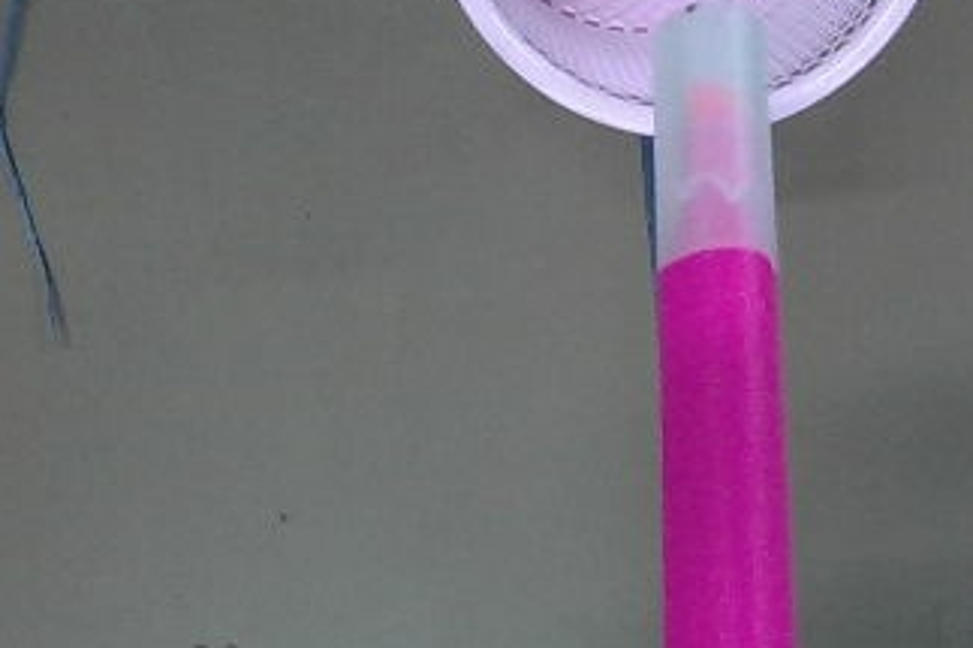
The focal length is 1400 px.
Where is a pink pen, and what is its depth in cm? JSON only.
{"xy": [727, 489], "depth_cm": 15.9}
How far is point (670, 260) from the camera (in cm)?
17.4
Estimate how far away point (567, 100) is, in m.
0.246
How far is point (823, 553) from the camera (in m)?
0.395
